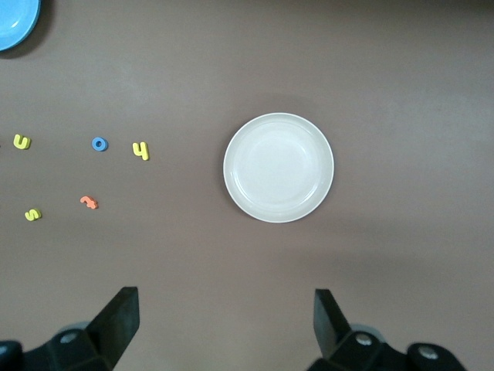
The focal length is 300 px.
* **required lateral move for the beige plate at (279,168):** Right.
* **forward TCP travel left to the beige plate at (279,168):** 40.1 cm.
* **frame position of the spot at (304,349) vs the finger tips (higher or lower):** Lower.
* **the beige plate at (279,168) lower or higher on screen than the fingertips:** Higher.
